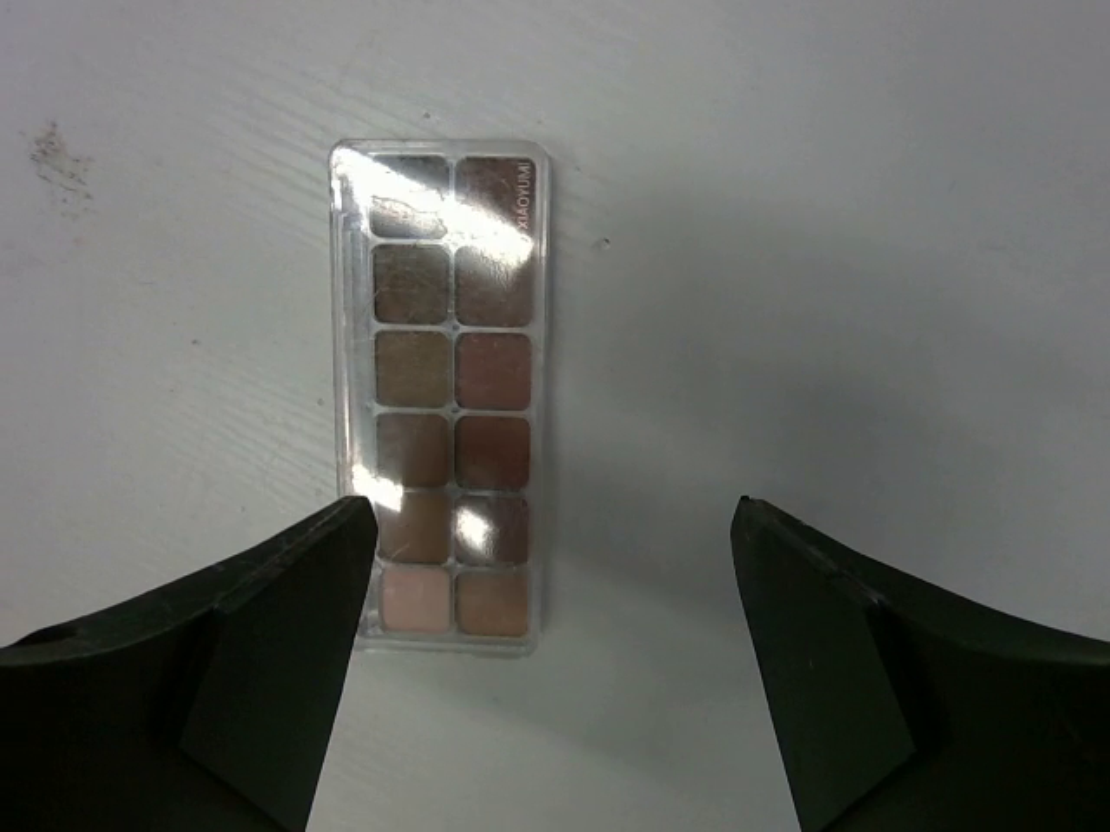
Please check if the palette located at 437,221's width goes beyond 1 inch. True or false? true
